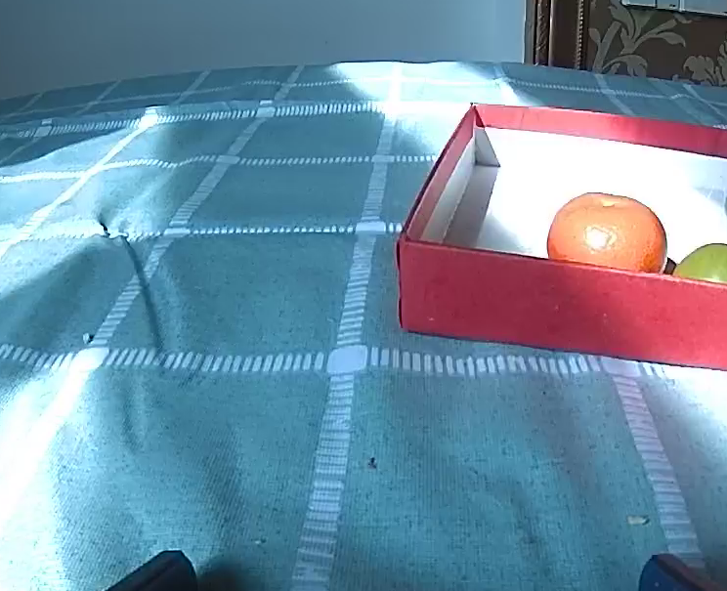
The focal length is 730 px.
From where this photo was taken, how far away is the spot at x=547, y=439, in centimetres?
19.4
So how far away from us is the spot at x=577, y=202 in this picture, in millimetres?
254
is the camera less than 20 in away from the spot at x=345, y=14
nope
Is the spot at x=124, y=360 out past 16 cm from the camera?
yep
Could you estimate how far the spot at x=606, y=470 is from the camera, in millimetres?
182
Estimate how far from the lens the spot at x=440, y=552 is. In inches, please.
6.3
